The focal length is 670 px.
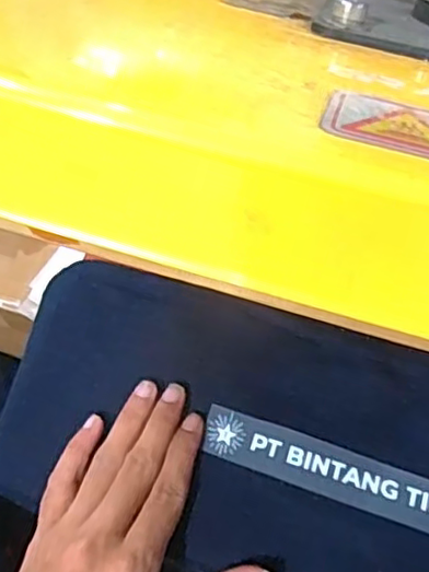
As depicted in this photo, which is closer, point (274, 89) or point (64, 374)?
point (274, 89)

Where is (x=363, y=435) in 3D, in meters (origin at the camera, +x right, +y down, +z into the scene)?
(0.086, 0.086, 0.391)

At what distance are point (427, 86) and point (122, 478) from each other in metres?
0.26

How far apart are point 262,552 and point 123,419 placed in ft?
0.34

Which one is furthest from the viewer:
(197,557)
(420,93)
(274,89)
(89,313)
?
(89,313)

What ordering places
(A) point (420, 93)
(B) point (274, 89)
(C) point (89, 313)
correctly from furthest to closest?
(C) point (89, 313)
(A) point (420, 93)
(B) point (274, 89)

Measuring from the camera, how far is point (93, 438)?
386mm

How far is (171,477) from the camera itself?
14.58 inches

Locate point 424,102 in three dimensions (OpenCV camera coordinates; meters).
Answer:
(0.061, -0.053, 0.191)

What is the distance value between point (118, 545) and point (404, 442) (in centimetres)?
16.8

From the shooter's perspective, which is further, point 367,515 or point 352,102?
point 367,515

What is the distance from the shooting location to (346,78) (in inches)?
7.80

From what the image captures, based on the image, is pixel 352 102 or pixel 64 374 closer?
pixel 352 102

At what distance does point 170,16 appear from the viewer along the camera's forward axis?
223 millimetres

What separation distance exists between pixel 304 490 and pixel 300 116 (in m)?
0.27

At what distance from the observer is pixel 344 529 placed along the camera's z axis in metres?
0.37

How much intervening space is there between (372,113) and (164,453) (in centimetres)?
25.8

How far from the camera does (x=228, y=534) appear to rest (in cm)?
37.4

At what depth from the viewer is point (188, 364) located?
408 millimetres

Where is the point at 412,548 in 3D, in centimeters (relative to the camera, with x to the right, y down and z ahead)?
(10.5, 13.9, 36.5)

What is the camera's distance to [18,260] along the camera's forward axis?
28.40 inches

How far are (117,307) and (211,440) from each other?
9.8 cm

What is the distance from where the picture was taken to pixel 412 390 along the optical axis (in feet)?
1.31
